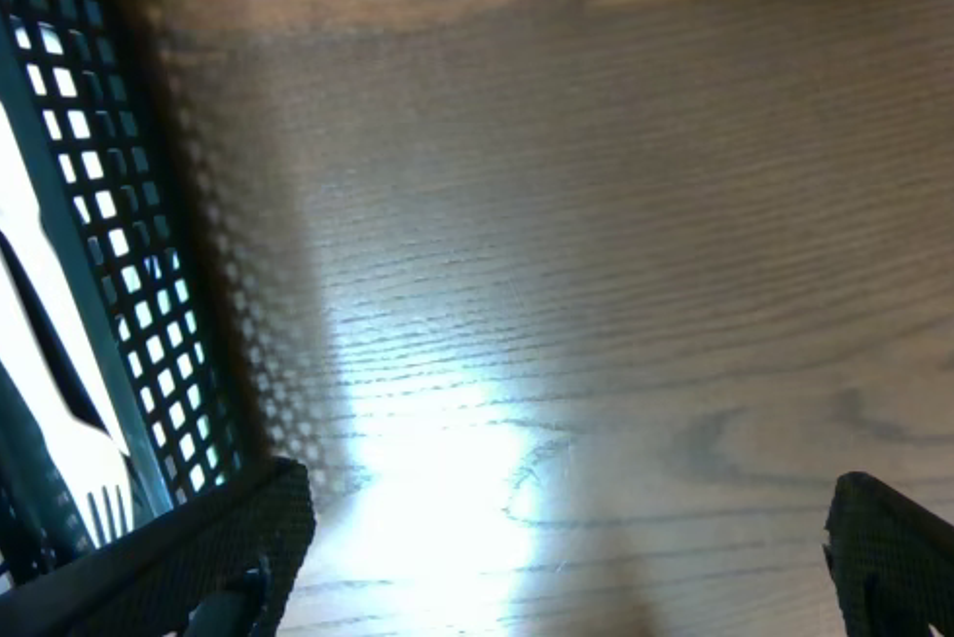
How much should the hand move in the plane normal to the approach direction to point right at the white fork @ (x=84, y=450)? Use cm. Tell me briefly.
Move the gripper 19.8 centimetres left and 9.8 centimetres down.
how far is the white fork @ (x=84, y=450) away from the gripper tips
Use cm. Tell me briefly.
25.7 centimetres from the fingertips.
